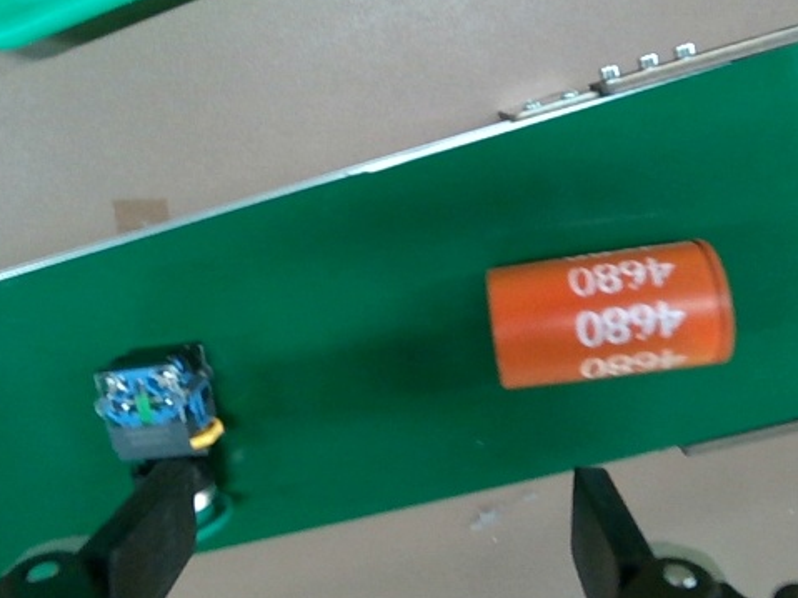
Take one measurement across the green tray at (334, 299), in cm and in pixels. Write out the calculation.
True span ≈ 14.7 cm
Opposite edges: (322, 178), (398, 506)
Span in pixels = √((398 − 322)² + (506 − 178)²) = 337 px
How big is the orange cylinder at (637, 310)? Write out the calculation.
True span ≈ 8.2 cm
Opposite edges: (492, 330), (730, 298)
Span in pixels = √((730 − 492)² + (330 − 298)²) = 240 px
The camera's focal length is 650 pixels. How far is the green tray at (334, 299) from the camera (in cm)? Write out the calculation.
Distance = focal length × true span / span in pixels = 650 × 14.7 / 337 = 28.4 cm
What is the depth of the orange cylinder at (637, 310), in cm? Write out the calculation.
Distance = focal length × true span / span in pixels = 650 × 8.2 / 240 = 22.2 cm
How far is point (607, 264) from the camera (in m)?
0.23
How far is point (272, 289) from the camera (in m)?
0.27
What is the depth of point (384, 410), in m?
0.28
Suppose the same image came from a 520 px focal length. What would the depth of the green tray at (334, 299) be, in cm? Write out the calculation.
Distance = focal length × true span / span in pixels = 520 × 14.7 / 337 = 22.7 cm
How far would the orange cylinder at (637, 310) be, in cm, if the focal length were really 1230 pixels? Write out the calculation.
Distance = focal length × true span / span in pixels = 1230 × 8.2 / 240 = 42.0 cm
